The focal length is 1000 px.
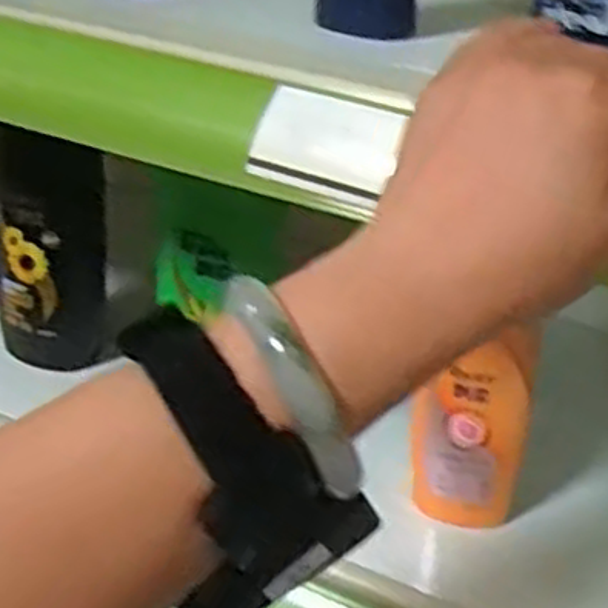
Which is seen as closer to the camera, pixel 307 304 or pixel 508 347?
pixel 307 304

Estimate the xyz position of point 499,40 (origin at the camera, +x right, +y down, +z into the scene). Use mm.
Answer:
(69, -93, 342)

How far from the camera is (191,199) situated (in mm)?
622

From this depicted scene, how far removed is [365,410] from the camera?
0.302 meters

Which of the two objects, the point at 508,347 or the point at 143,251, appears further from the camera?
the point at 143,251

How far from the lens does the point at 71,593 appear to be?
0.272 m

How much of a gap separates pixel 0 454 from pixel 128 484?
1.45 inches

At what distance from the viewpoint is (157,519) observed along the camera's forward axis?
0.282m

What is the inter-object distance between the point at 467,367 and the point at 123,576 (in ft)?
0.842

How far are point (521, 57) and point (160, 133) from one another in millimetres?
512

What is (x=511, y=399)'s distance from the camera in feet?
1.663

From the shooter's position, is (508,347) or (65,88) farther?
(65,88)

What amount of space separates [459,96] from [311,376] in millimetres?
110

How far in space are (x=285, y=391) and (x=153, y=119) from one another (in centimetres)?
53.3

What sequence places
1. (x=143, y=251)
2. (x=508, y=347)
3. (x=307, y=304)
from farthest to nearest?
(x=143, y=251), (x=508, y=347), (x=307, y=304)

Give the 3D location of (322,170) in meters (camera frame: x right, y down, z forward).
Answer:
(0.008, -0.057, 0.420)

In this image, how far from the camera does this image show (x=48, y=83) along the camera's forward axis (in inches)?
25.78

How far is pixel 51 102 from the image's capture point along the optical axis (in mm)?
673

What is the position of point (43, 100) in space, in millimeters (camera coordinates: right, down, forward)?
(-173, -136, 664)

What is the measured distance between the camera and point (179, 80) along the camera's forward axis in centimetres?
77.2

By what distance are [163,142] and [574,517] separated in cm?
44.1

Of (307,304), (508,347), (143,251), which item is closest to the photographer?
(307,304)

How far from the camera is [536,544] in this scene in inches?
21.11
